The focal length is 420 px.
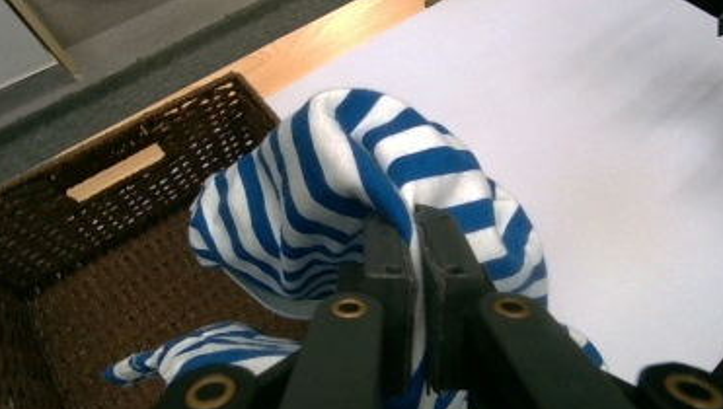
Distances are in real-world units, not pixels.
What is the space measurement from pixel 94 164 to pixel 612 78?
1.861 feet

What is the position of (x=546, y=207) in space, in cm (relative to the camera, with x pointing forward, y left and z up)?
(43.0, -18.9, -0.3)

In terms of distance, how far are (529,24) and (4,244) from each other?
0.623 meters

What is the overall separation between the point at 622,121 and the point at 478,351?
0.516 metres

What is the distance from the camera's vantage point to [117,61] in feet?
4.412

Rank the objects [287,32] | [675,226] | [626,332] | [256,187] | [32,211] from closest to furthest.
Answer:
[256,187] → [32,211] → [626,332] → [675,226] → [287,32]

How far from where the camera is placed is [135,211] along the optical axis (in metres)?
0.396

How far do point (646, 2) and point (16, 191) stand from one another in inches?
30.00

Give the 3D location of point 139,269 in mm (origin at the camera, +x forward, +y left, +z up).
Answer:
(390, 207, -61)

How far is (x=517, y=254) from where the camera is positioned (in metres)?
0.118

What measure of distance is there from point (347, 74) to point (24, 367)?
42.2cm

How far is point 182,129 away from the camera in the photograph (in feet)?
1.189

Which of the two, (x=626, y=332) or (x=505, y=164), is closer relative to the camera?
(x=626, y=332)

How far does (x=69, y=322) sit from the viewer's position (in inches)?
14.42

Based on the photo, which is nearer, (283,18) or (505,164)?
(505,164)

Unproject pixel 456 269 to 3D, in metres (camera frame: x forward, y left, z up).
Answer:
(0.080, -0.018, -0.012)

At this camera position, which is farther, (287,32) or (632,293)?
(287,32)

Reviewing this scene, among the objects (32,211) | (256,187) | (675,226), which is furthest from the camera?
(675,226)

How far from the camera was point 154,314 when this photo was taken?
14.57 inches

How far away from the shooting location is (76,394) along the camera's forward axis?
0.338 meters

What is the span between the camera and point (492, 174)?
449 mm

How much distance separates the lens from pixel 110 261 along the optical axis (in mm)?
393

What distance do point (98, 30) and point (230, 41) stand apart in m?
0.453
